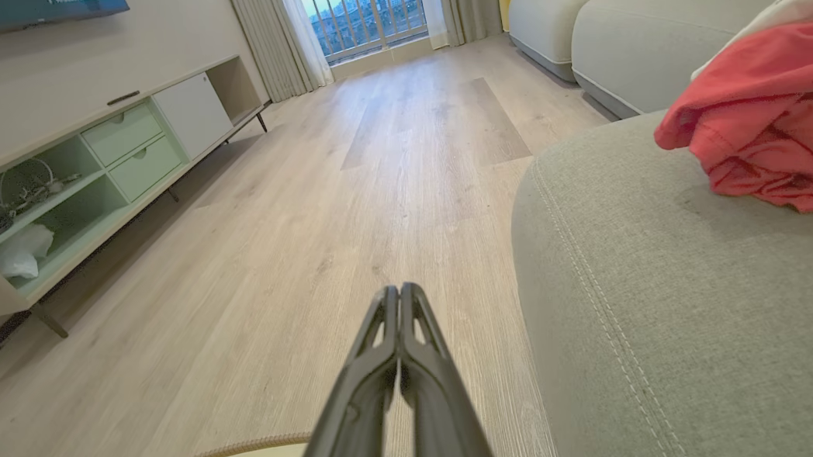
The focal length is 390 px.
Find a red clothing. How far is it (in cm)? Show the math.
Location: (781, 116)
Edges: (774, 27), (774, 203)
Span in the image = 203 - 27 = 176 px
Physical span: about 10.9 cm
Depth = focal length * physical span / span in the image = 390 * 10.9 / 176 = 24.2 cm
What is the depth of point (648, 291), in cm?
24.1
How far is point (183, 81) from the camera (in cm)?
183.6
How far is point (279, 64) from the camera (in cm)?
351.0
